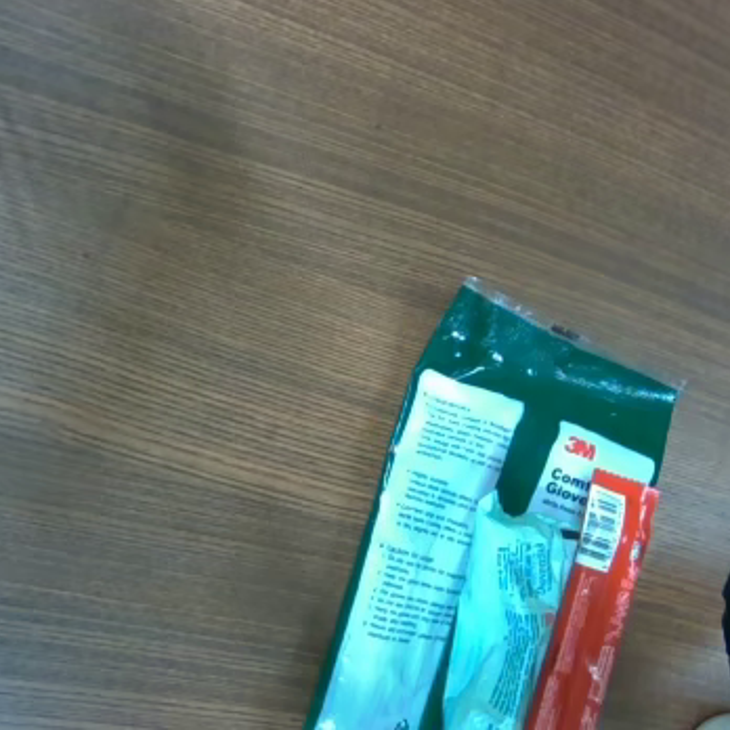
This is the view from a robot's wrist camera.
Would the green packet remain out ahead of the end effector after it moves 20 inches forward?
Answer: No
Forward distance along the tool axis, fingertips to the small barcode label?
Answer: About 5.9 inches
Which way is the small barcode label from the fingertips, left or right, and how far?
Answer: 3.8 inches right
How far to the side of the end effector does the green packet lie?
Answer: 2.9 inches right
